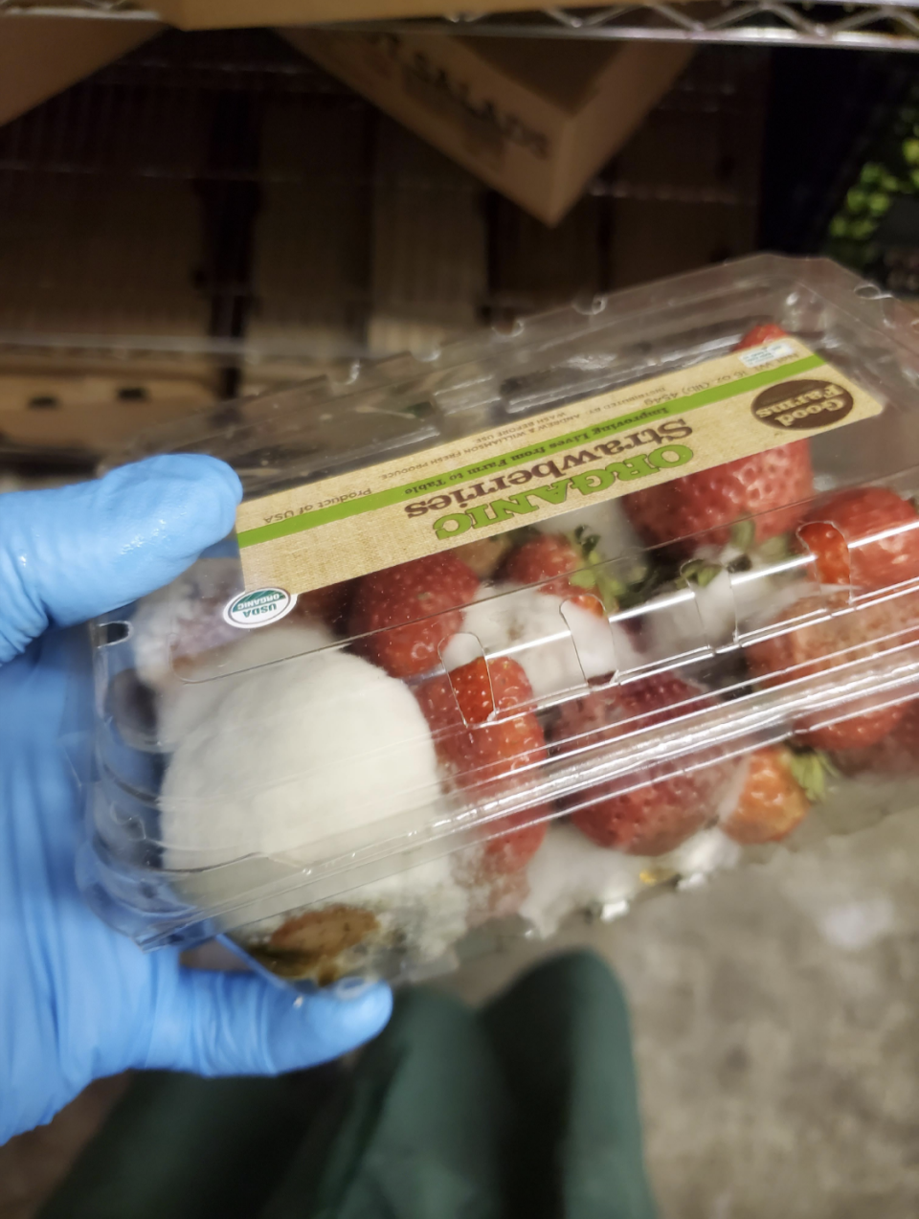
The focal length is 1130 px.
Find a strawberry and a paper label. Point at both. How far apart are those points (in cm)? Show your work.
Strawberry: at (728, 490), depth ≈ 23.6 cm
Paper label: at (544, 463), depth ≈ 24.3 cm
Gap across the image ≈ 3.8 cm
Depth gap = 24.3 - 23.6 = 0.7 cm
Straight-line distance = √(gap across the image² + depth gap²) = √(3.8² + 0.7²) = 3.9 cm
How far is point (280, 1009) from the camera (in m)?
0.274
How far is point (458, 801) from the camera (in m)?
0.230
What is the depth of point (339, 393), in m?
0.292
